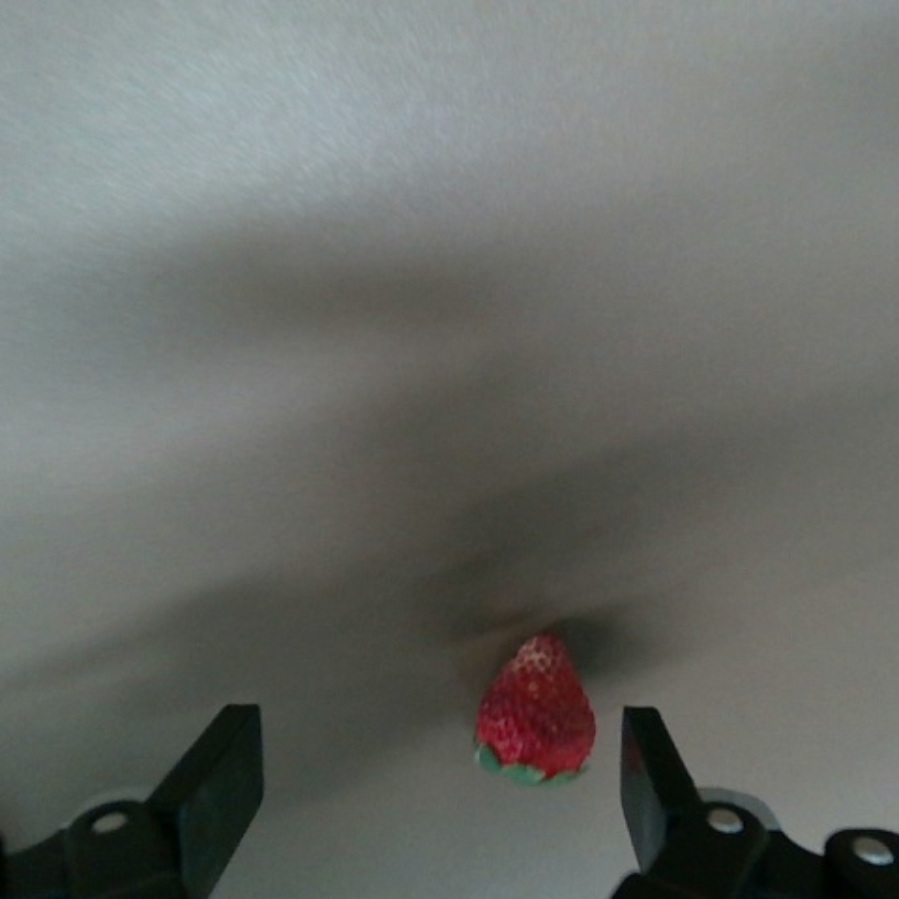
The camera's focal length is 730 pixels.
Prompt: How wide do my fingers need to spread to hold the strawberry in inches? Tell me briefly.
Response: Just about 1.1 inches.

